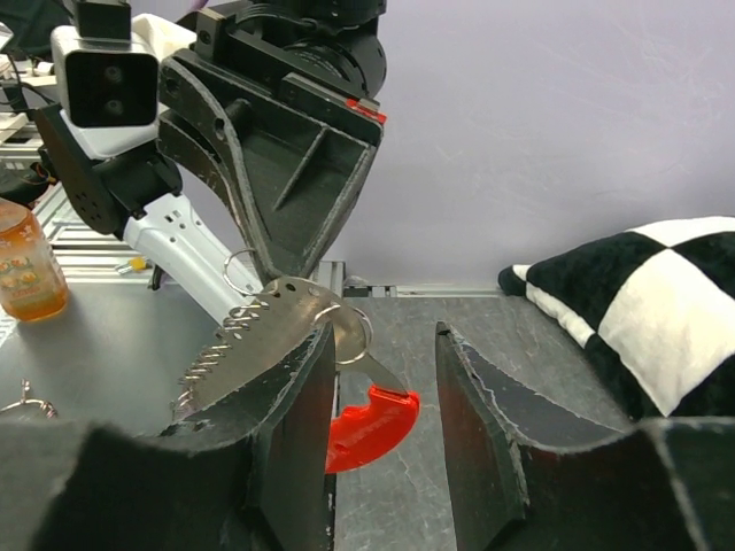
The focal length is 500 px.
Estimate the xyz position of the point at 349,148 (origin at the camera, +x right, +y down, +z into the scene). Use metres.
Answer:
(-0.008, -0.056, 0.222)

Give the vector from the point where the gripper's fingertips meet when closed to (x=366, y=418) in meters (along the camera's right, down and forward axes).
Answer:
(-0.005, 0.038, 0.042)

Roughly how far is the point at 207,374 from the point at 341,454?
6.2 centimetres

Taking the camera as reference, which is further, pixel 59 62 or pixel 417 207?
pixel 417 207

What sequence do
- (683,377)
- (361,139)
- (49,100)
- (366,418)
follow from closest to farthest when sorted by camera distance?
(366,418) < (361,139) < (683,377) < (49,100)

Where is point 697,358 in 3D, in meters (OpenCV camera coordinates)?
(0.359, 0.090, 0.519)

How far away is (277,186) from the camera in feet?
0.683

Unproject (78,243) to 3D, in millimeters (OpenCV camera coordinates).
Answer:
(-500, -55, 881)

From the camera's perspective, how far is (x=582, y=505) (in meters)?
0.044

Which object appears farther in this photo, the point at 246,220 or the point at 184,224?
the point at 184,224

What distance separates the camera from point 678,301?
1.819 feet

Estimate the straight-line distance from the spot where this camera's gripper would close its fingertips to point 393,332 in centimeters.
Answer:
58.8

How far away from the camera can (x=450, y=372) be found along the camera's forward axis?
10.9 centimetres

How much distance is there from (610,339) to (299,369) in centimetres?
62.7

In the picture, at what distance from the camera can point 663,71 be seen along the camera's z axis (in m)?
0.650

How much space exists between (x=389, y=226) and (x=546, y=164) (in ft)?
0.853

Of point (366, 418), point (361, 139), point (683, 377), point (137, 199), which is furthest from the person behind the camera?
point (683, 377)

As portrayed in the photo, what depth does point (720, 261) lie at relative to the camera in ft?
1.826

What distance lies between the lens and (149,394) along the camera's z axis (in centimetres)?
63.9

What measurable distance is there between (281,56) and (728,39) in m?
0.678

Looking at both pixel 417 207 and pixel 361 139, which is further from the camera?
pixel 417 207

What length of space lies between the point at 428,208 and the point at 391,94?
7.56 inches

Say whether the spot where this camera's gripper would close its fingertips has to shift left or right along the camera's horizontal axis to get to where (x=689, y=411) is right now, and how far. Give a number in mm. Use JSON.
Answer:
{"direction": "right", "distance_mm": 348}

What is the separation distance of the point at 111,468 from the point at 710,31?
81.0 cm

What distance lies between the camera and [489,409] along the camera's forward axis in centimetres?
8.2

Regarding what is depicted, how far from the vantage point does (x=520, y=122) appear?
2.286ft

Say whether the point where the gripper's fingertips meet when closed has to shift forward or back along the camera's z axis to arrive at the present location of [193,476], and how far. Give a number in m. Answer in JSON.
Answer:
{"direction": "back", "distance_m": 0.103}
